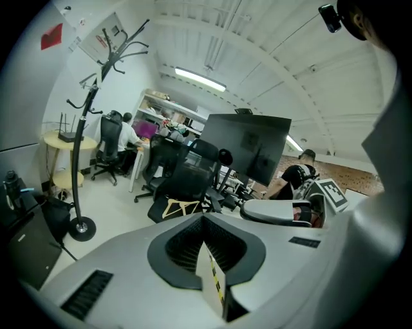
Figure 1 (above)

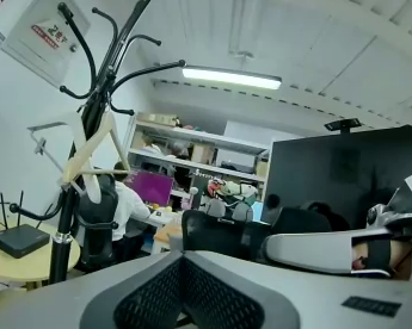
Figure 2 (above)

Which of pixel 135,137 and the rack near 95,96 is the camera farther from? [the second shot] pixel 135,137
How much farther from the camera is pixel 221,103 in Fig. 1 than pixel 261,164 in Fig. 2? 52 centimeters
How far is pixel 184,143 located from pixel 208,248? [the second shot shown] 231 centimeters
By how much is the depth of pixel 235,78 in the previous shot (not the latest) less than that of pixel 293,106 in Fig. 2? 132 centimeters
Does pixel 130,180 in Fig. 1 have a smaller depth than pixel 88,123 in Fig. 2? no
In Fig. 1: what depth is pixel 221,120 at 139 centimeters
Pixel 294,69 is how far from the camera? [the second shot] 224 centimeters
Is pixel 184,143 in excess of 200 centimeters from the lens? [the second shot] yes
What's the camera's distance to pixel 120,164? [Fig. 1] 135 centimeters
